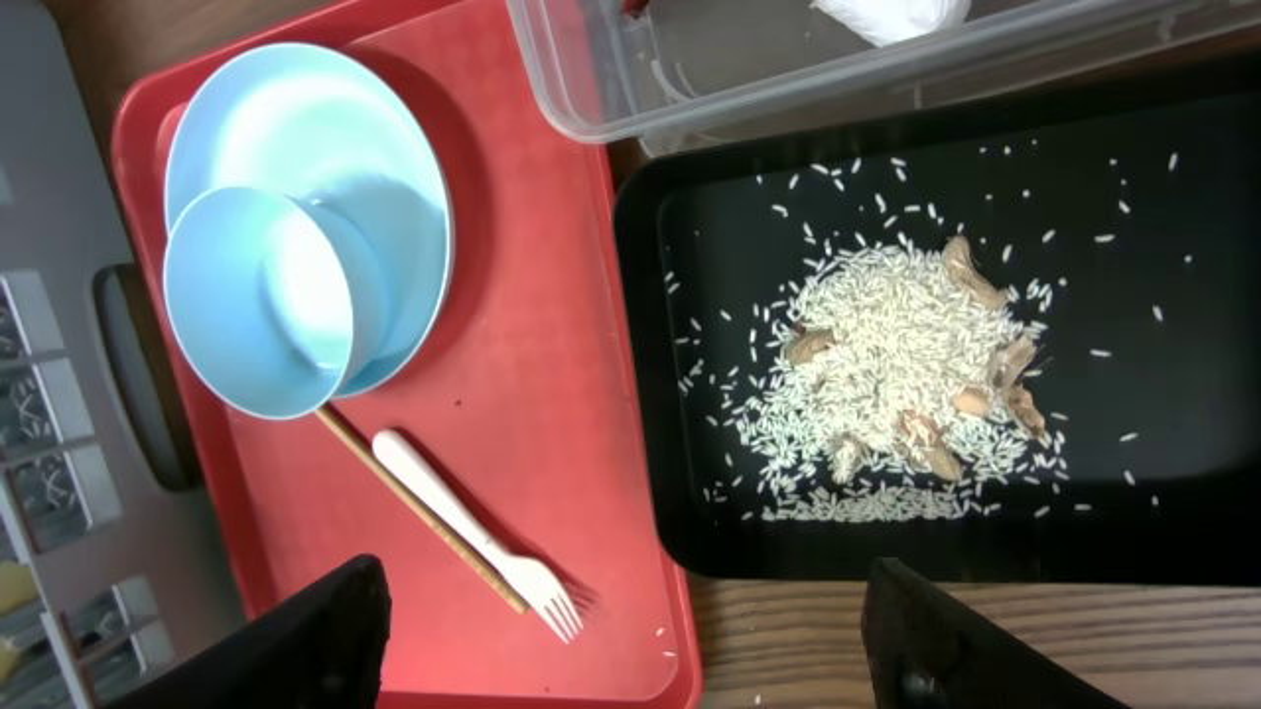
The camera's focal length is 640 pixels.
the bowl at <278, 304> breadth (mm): 120
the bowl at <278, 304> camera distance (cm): 37.0
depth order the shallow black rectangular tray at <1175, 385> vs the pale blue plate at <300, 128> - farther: pale blue plate
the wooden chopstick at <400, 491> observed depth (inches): 14.5
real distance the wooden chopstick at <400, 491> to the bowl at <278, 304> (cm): 13.0
